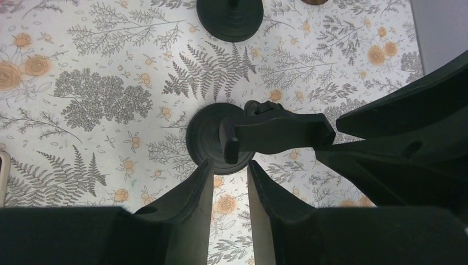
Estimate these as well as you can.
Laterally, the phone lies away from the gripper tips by 288 mm to the left.
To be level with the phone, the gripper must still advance 83 mm.
